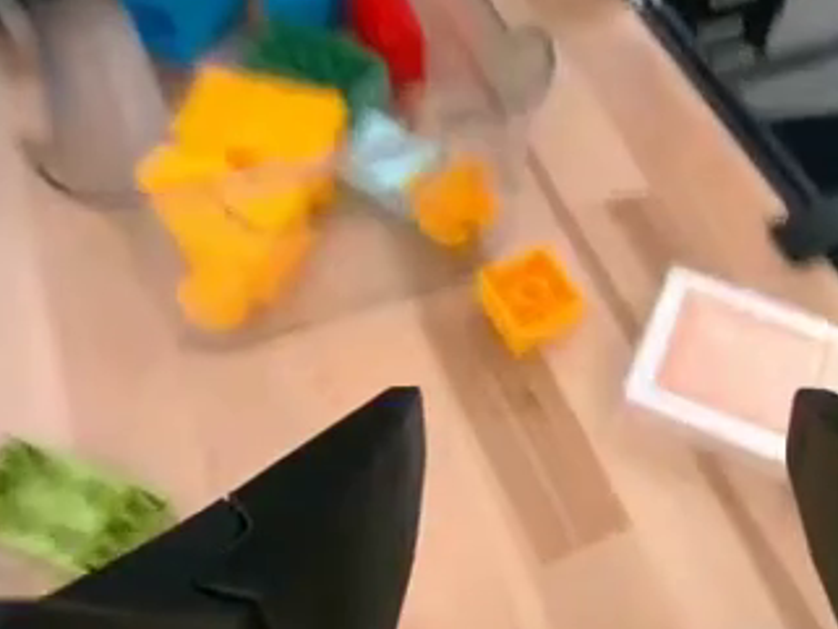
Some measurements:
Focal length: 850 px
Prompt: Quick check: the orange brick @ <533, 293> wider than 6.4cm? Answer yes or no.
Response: No.

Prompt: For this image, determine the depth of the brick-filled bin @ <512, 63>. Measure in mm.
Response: Approx. 439mm.

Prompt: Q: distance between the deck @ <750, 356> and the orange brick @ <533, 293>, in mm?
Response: Approx. 90mm.

